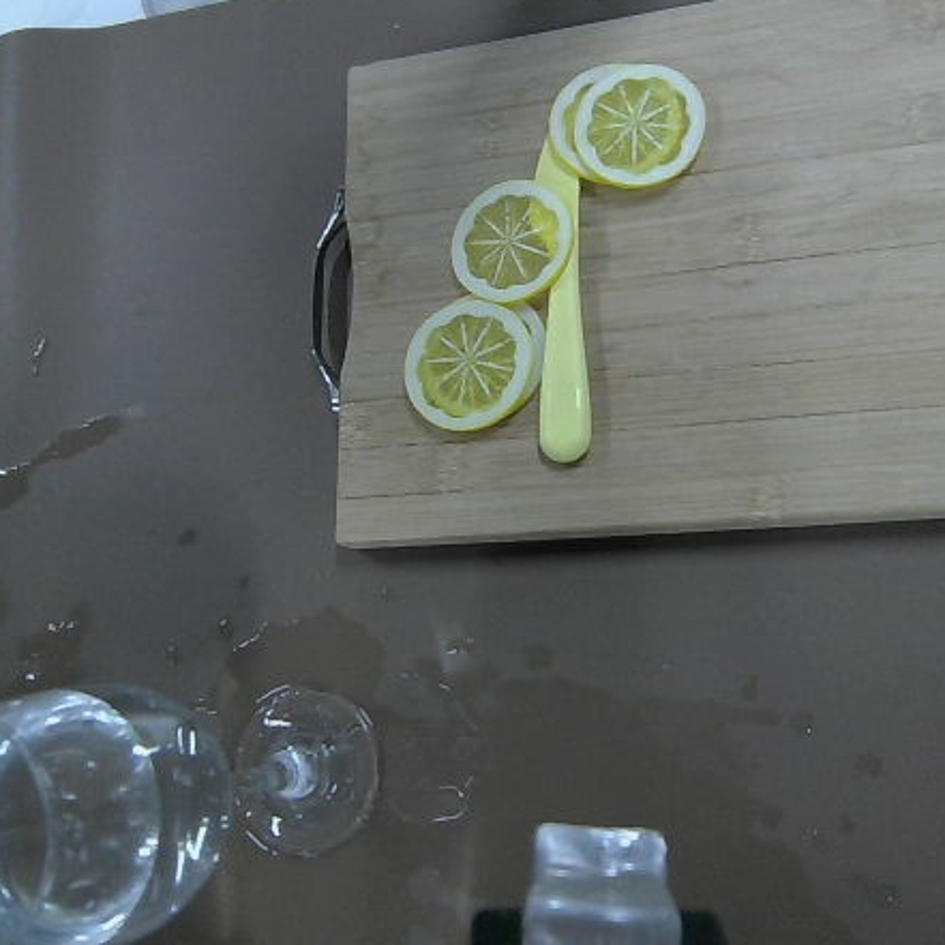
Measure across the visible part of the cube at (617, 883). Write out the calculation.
True size ≈ 2.1 cm
Opposite edges: (530, 883), (667, 883)
Size in the image = 667 - 530 = 137 px
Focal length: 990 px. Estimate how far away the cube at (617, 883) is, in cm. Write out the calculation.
Depth = focal length * true size / size in the image = 990 * 2.1 / 137 = 15.2 cm
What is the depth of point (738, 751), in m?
0.39
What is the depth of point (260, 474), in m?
0.47
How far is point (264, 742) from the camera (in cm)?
43.9
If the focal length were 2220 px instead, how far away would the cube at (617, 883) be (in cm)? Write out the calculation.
Depth = focal length * true size / size in the image = 2220 * 2.1 / 137 = 34.0 cm
